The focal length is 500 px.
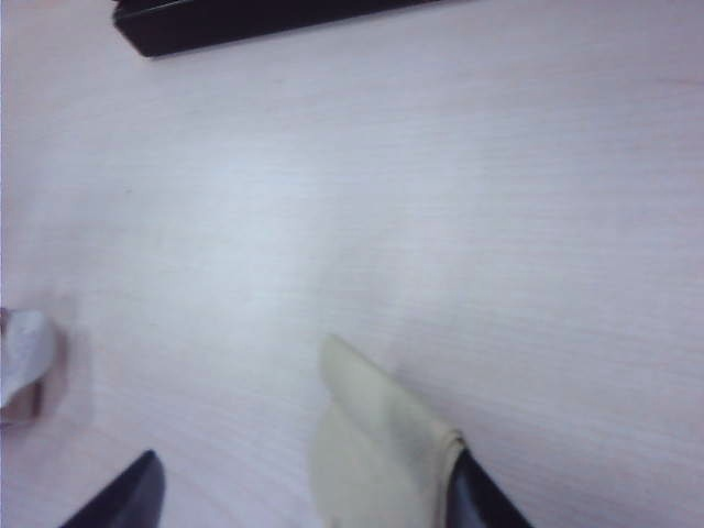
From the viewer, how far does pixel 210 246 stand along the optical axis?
0.730 feet

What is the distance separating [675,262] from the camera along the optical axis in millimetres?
142

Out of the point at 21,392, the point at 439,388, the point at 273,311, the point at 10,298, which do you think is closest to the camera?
the point at 439,388

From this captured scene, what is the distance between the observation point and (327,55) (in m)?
0.230

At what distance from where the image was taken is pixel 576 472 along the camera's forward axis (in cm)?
13.5

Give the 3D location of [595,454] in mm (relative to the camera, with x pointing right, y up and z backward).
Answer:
(64, -52, -135)

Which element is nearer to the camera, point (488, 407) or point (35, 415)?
point (488, 407)

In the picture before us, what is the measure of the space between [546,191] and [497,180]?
17 millimetres

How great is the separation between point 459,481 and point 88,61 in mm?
346

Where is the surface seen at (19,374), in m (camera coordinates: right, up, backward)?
(-0.150, -0.050, -0.222)

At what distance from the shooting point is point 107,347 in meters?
0.229

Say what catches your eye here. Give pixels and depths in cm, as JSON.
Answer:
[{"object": "tissue", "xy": [373, 441], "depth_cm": 15.7}]

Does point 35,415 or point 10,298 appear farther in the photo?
point 10,298

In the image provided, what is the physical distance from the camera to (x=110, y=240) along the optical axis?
254 millimetres

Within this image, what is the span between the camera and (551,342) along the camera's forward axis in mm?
149

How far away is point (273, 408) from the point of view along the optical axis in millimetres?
182

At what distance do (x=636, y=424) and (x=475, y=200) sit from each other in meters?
0.083

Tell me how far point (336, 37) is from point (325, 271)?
0.374ft
